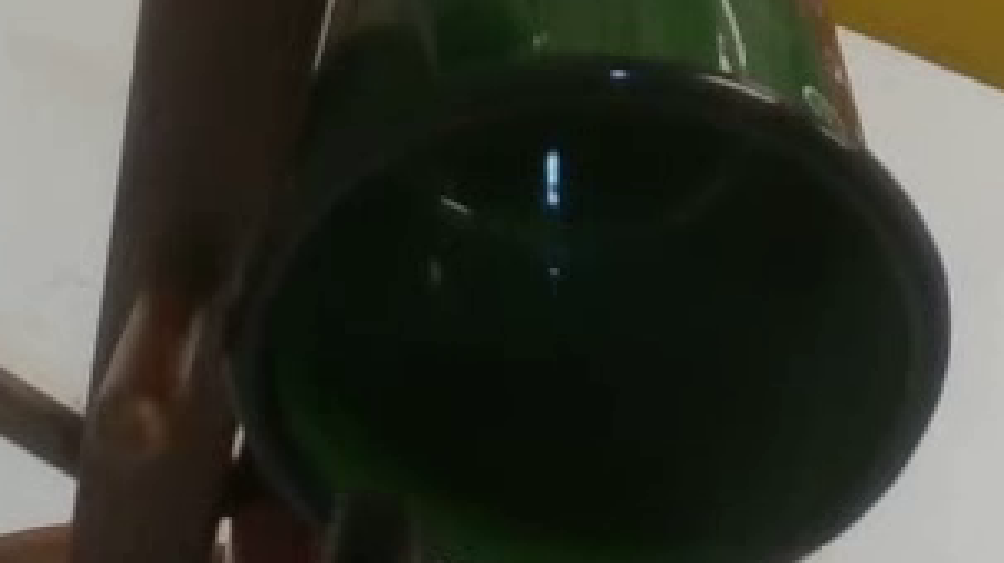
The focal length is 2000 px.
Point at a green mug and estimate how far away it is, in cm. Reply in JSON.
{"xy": [594, 293], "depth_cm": 30.7}
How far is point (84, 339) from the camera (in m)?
0.52
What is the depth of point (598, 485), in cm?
28.4
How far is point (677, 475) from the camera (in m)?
0.28
